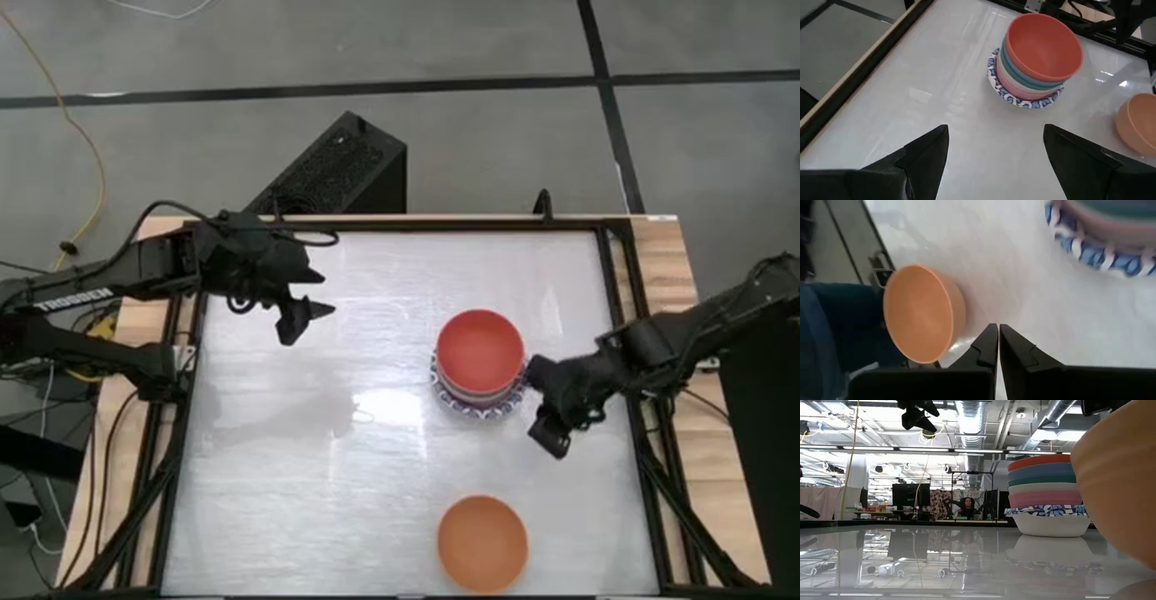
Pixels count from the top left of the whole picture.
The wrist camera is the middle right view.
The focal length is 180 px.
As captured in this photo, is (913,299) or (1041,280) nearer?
(1041,280)

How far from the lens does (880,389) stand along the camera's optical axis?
3.5 centimetres

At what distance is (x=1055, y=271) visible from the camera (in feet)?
0.808

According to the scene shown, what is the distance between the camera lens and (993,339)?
0.082 meters

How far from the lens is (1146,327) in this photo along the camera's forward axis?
7.65 inches

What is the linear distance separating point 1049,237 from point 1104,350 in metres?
0.160

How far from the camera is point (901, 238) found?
1.423 ft

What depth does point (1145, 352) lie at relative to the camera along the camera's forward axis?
0.196 m

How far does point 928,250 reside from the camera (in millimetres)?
385

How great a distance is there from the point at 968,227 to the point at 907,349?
9.36 inches

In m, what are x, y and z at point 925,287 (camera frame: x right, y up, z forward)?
(-0.098, 0.026, 0.323)

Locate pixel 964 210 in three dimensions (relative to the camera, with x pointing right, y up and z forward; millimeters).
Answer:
(-28, 167, 329)

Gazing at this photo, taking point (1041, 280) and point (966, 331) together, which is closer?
point (1041, 280)

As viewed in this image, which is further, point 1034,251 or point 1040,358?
point 1034,251

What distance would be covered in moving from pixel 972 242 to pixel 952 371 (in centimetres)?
31.2

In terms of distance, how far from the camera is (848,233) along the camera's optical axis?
5.613 feet

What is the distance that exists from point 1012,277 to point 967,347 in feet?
0.507
